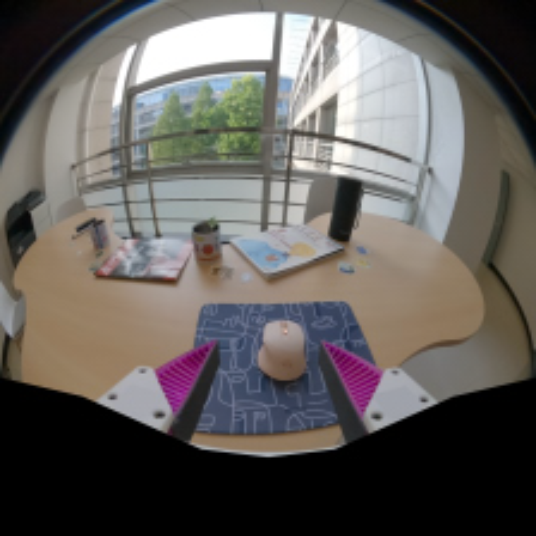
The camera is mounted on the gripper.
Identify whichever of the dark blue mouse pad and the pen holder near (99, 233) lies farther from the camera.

The pen holder.

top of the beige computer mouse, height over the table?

About 1.9 inches.

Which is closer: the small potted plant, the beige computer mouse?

The beige computer mouse.

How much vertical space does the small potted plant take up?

About 3.7 inches.

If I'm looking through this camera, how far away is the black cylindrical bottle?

About 23.1 inches.

